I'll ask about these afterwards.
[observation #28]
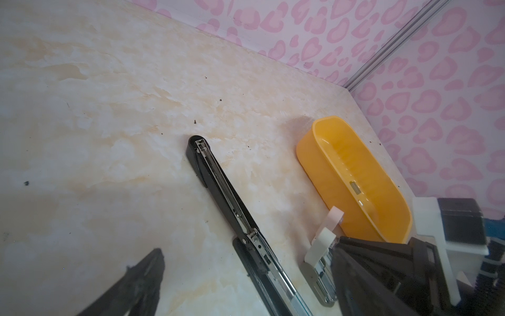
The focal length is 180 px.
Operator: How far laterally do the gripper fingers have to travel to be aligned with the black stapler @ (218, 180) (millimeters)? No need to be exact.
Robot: 33mm to the left.
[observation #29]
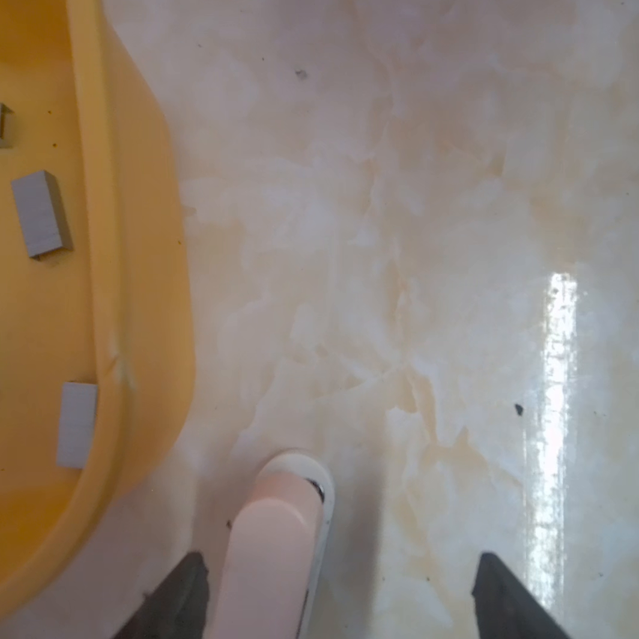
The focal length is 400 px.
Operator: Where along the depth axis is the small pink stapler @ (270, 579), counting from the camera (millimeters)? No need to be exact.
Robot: 104mm.
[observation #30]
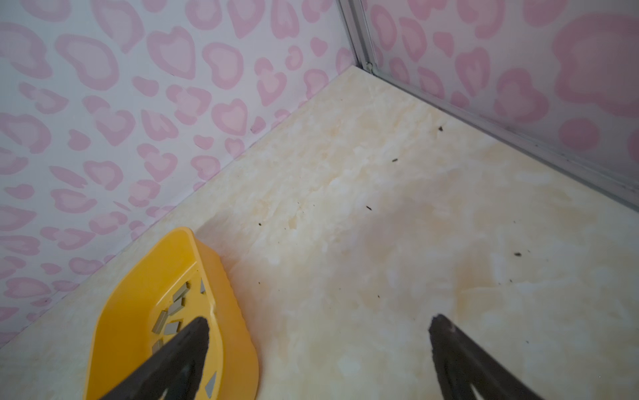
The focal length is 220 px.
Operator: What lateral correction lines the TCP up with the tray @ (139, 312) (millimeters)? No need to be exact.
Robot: 255mm to the left.
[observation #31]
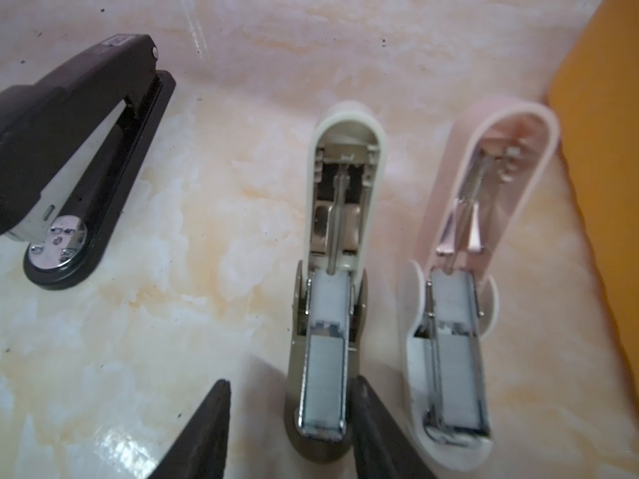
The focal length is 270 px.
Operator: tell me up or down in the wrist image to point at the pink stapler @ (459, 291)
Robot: Up.
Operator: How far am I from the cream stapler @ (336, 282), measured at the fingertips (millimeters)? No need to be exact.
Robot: 41mm.
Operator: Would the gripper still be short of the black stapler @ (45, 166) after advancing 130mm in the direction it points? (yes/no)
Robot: No.
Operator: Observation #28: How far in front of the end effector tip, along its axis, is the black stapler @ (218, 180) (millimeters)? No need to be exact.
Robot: 131mm.
